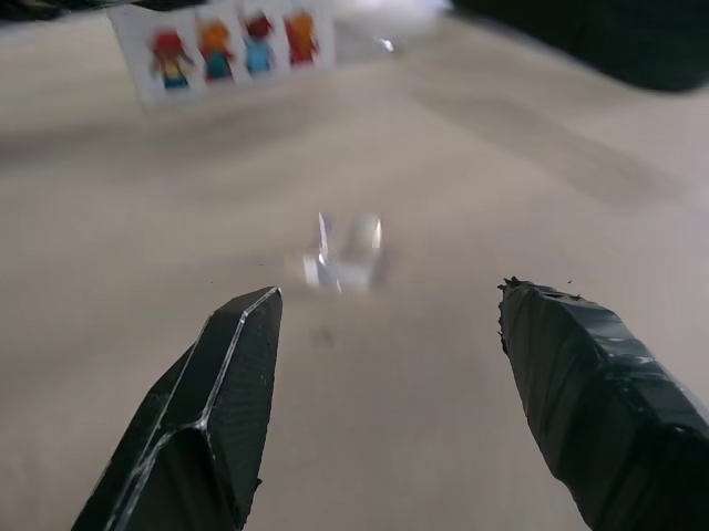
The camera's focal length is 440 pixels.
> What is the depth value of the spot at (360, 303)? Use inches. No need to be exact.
Approximately 7 in.
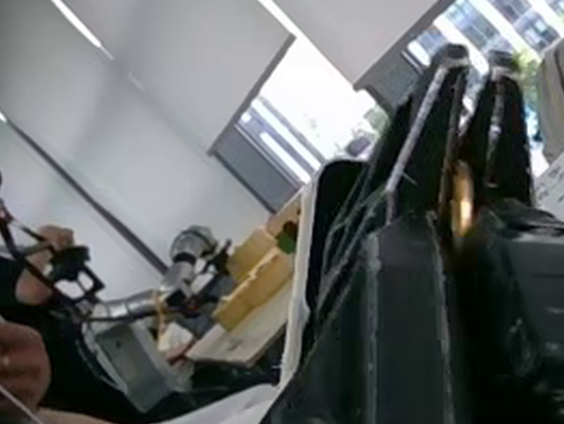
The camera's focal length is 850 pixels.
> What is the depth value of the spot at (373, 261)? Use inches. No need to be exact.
Approximately 3 in.
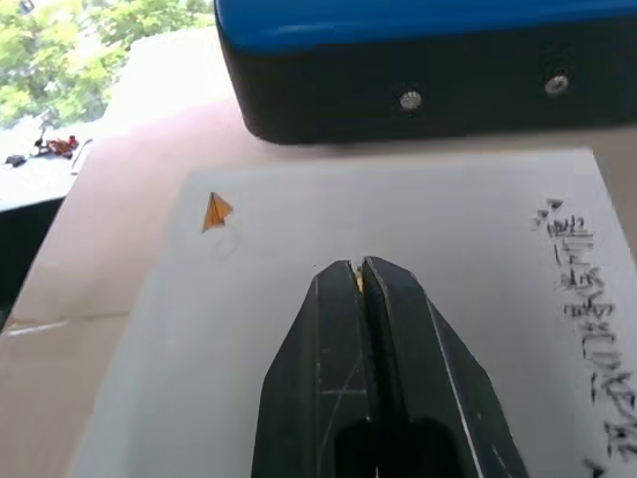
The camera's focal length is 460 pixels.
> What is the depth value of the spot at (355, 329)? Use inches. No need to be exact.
Approximately 3 in.
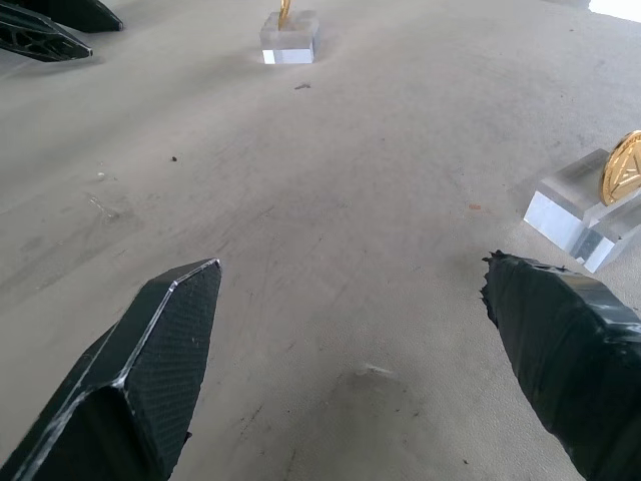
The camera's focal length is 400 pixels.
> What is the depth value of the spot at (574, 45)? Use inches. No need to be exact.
Approximately 9 in.
